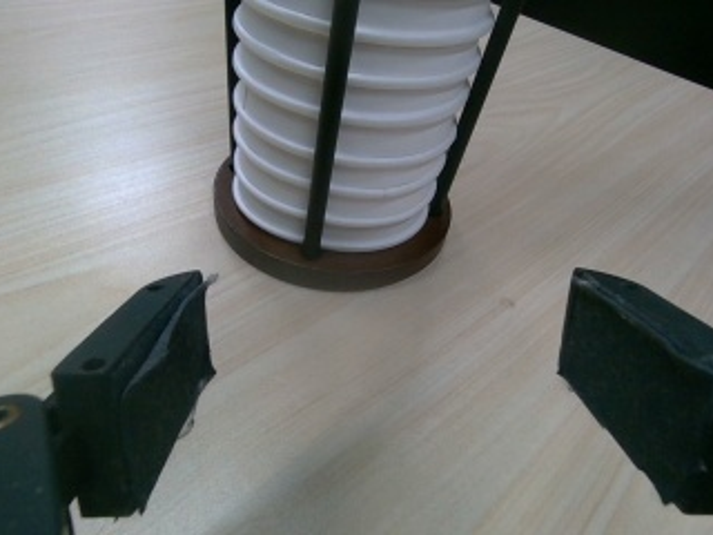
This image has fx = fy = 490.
- I want to know how far the lowest cup rims at <357, 146> is from the camera.
(A) 73 millimeters
(B) 157 millimeters
(C) 34 millimeters
- B
- I want to know how far the spot at pixel <602, 232> is from the camera.
(A) 168 millimeters
(B) 251 millimeters
- B
- I want to know how far the spot at pixel <96, 342> is from the camera.
(A) 70 millimeters
(B) 34 millimeters
- A
- I want to know how far the spot at pixel <555, 382> is from the camera.
(A) 177 millimeters
(B) 349 millimeters
(C) 89 millimeters
- A
- I want to know how far the spot at pixel <569, 90> is from the camera.
(A) 391 millimeters
(B) 659 millimeters
- A
